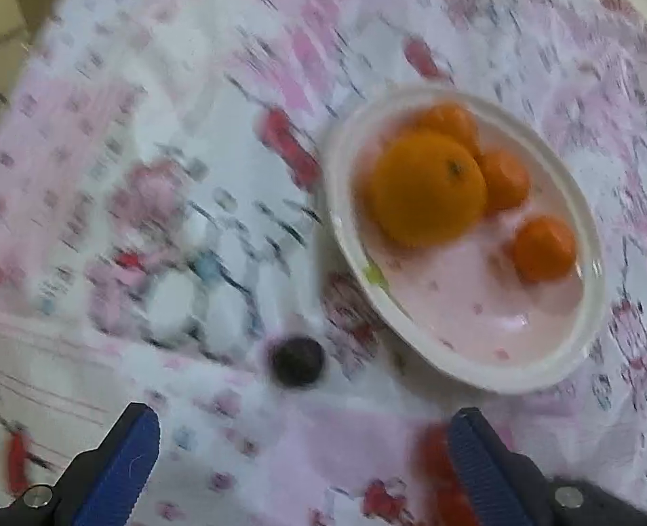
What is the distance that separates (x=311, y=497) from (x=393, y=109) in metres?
0.214

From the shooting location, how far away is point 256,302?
0.597ft

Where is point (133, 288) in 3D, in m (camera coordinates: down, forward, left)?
(0.010, 0.163, 0.080)

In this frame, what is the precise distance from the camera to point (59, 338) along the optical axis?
0.497 ft

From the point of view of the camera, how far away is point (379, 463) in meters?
0.176

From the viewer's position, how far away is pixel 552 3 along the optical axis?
0.393 metres

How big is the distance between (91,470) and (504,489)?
9.0 centimetres

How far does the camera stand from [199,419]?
6.04 inches

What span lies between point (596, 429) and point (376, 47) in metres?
0.301

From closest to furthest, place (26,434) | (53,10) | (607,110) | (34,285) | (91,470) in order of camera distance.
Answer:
(91,470)
(26,434)
(34,285)
(53,10)
(607,110)

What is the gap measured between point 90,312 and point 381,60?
24.7 centimetres

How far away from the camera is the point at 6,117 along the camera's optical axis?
0.189m

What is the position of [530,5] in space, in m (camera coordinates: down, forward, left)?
(-0.312, 0.386, -0.249)

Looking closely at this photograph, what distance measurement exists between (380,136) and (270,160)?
7.4cm

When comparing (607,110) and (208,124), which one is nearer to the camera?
(208,124)

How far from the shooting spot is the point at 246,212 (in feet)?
0.620

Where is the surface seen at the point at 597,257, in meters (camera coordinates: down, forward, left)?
(-0.008, 0.245, -0.189)

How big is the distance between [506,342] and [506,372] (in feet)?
0.094

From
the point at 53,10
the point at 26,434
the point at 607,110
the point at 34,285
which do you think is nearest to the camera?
the point at 26,434

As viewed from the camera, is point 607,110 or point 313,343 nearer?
point 313,343

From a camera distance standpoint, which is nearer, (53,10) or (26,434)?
(26,434)

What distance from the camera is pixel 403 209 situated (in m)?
0.198

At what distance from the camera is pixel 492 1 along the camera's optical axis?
33.4 centimetres
